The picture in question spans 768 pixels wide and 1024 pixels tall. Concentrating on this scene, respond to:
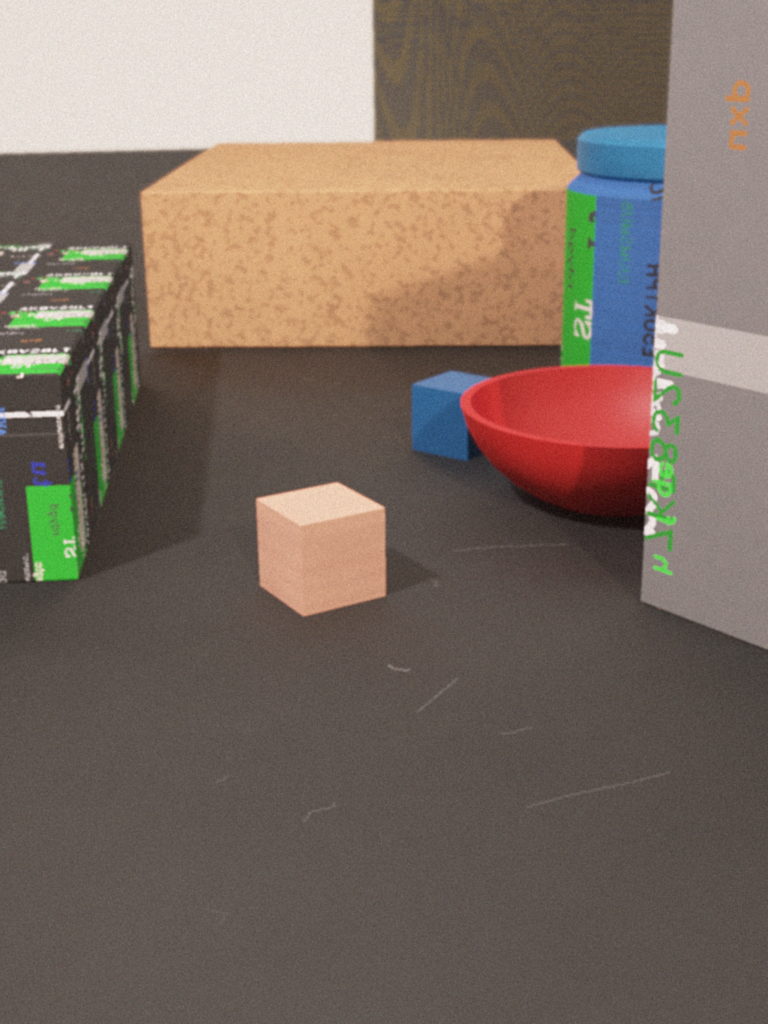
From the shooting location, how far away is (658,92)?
15.219ft

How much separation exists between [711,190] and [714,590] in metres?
0.098

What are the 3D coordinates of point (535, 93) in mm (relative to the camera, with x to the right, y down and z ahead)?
(547, -1511, 5093)

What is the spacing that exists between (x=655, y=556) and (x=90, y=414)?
0.584 ft

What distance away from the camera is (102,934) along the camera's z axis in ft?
0.791

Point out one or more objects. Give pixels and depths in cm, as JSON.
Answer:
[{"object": "block", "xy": [321, 548], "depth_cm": 36.4}]

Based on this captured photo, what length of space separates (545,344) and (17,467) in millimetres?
331

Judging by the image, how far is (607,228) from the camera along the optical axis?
20.35 inches

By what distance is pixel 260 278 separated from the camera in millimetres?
647

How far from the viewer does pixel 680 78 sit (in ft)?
1.068

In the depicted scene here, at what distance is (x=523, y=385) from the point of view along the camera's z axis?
480mm

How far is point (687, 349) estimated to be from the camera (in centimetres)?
34.1

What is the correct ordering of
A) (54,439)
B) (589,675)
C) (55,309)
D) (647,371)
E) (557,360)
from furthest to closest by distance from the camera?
1. (557,360)
2. (647,371)
3. (55,309)
4. (54,439)
5. (589,675)

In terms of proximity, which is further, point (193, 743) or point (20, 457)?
point (20, 457)

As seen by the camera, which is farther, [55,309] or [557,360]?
[557,360]

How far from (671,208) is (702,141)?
0.058 ft

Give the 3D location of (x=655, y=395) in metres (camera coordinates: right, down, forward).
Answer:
(0.068, -0.029, 0.352)

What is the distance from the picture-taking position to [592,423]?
48.5 centimetres
